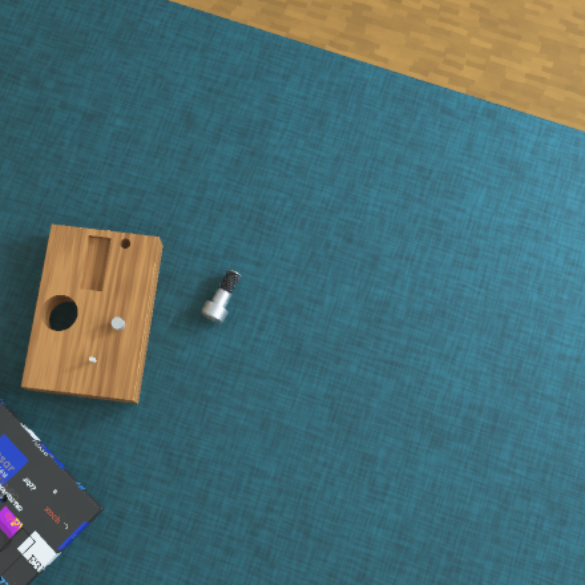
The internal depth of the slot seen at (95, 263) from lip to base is 0.9 cm.
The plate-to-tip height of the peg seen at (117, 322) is 1.3 cm.
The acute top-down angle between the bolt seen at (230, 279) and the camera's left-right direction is 64 deg.
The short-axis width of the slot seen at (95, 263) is 2.3 cm.
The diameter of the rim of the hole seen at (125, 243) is 1.0 cm.
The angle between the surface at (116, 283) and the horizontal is 0 deg.
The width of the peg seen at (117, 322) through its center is 1.2 cm.
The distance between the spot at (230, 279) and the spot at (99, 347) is 14.5 cm.
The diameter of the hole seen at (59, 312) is 3.6 cm.
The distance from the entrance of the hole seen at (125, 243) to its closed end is 1.1 cm.
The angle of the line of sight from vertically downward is 12 deg.
